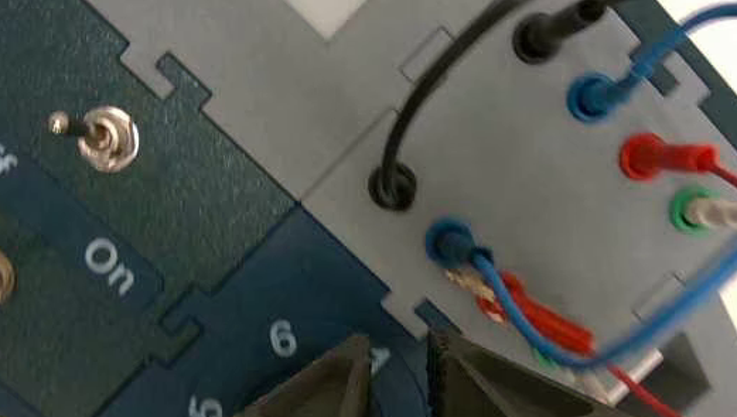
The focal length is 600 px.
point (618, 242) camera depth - 0.178m
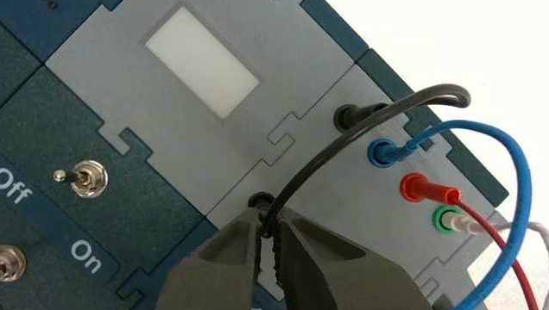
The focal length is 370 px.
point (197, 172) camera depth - 0.167m
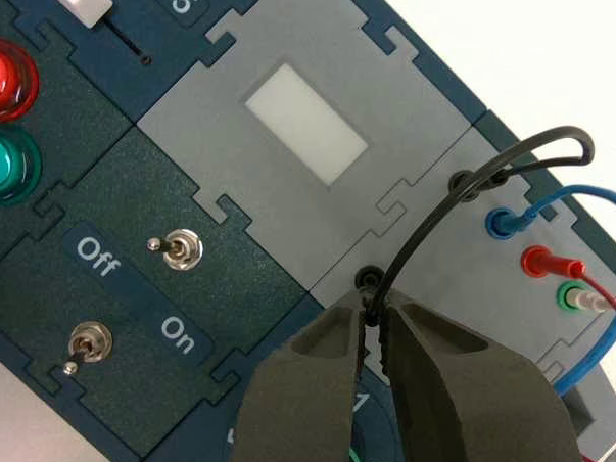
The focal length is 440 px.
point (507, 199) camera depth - 0.181m
